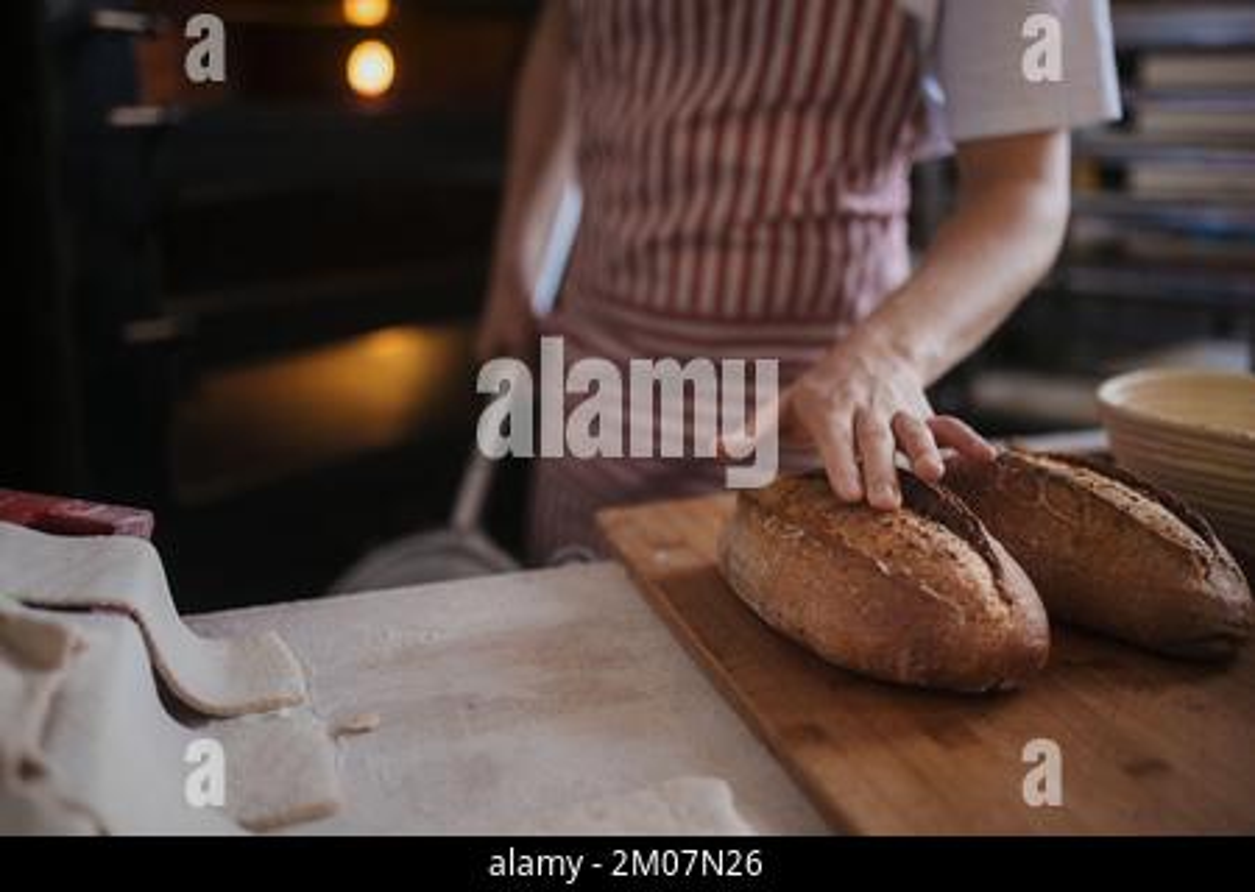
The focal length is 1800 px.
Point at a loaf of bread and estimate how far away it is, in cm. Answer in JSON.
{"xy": [888, 586], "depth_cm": 115.5}
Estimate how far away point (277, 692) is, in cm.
115.1
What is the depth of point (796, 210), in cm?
165.2
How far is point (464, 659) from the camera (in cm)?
122.7
